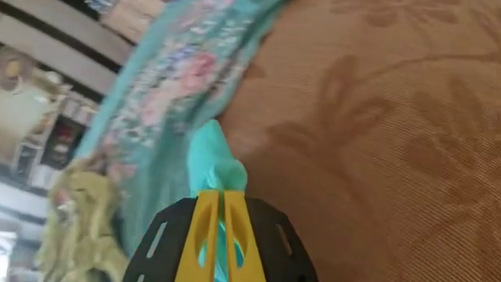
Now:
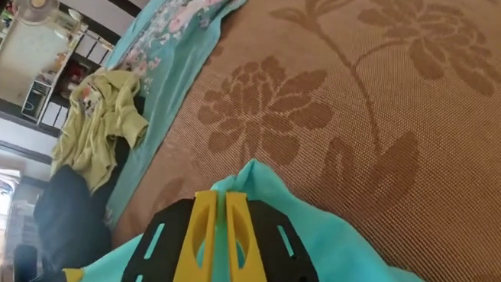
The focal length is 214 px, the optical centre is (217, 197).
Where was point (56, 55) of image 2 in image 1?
[42, 115]
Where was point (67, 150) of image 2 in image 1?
[51, 265]
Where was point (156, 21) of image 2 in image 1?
[130, 101]
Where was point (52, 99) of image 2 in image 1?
[41, 161]
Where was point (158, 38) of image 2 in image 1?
[132, 131]
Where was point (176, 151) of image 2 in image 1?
out of view
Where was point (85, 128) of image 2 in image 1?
[65, 246]
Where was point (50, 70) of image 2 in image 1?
[37, 131]
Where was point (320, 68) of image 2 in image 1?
[347, 262]
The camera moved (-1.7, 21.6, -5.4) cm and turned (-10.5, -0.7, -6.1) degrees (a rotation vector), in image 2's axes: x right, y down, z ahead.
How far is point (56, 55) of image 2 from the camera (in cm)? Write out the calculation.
Match in image 1: (42, 115)
Lens distortion: too large to triangulate
Estimated depth: about 231.7 cm
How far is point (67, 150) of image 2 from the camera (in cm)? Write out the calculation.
Match in image 1: (51, 265)
Lens distortion: too large to triangulate
Estimated depth: about 62.9 cm
